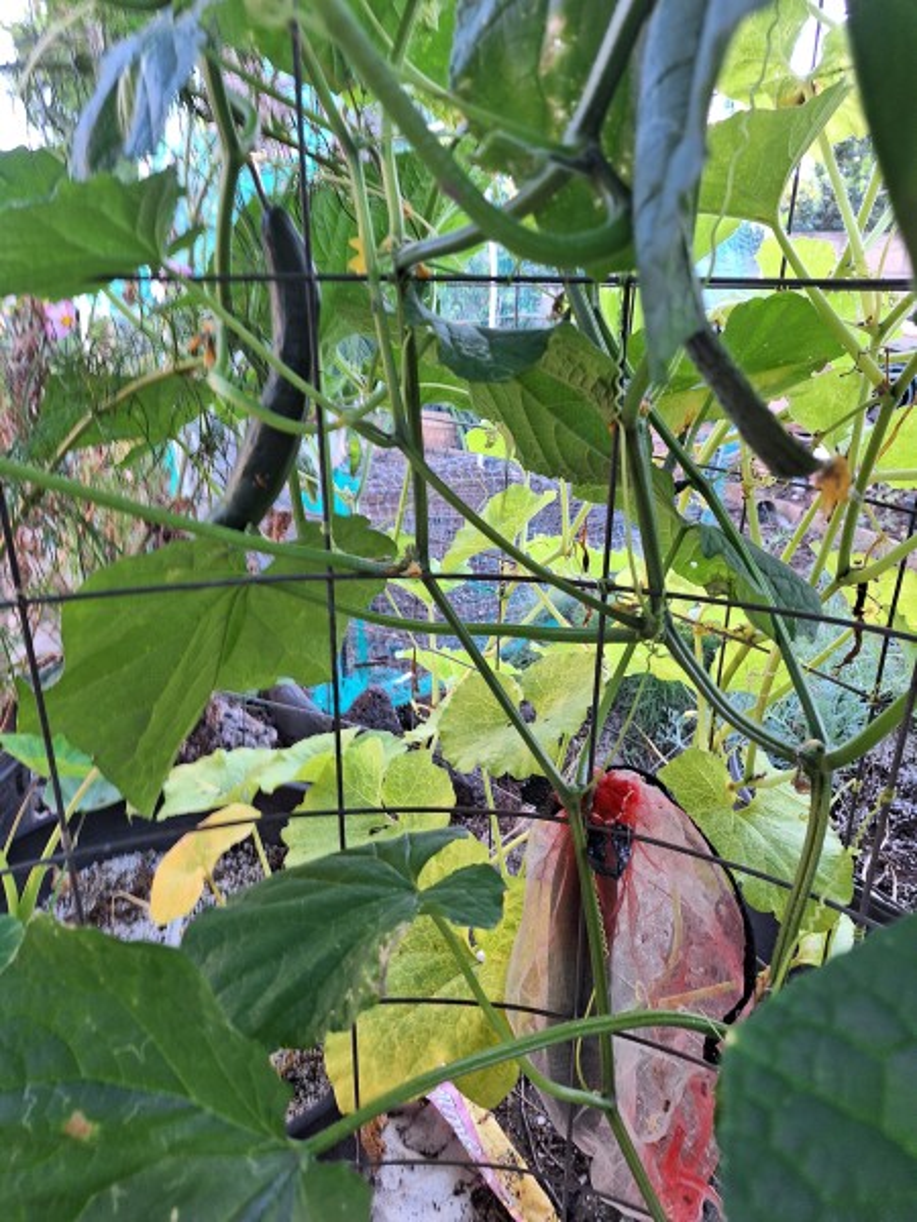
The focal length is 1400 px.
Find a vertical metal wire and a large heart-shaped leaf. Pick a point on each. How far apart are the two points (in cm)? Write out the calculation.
Vertical metal wire: at (322, 481), depth ≈ 72.6 cm
Large heart-shaped leaf: at (188, 650), depth ≈ 84.1 cm
Offset across the image ≈ 12.9 cm
Depth offset = 84.1 − 72.6 = 11.5 cm
Distance = √(offset across the image² + depth offset²) = √(12.9² + 11.5²) = 17.3 cm
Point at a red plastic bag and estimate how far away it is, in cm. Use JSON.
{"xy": [646, 970], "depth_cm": 98.6}
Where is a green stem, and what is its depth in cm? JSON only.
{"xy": [512, 1056], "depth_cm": 68.2}
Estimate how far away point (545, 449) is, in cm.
84.2
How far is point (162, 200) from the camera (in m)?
0.653
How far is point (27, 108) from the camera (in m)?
0.874
